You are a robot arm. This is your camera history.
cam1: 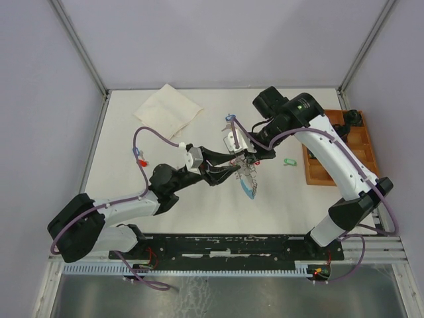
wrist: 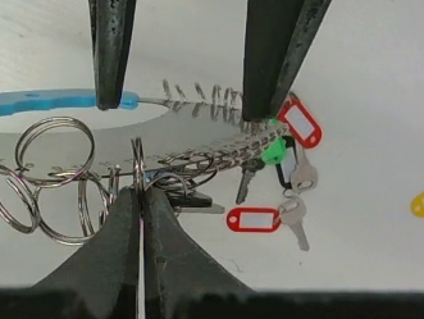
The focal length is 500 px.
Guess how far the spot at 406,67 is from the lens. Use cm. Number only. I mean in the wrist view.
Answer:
43.9
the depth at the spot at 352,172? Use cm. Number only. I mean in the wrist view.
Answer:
45.5
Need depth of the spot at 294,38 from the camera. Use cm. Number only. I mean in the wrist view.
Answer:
11.3
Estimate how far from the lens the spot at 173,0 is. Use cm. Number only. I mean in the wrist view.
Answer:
38.2
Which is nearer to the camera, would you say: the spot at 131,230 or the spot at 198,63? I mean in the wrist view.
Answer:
spot at 131,230
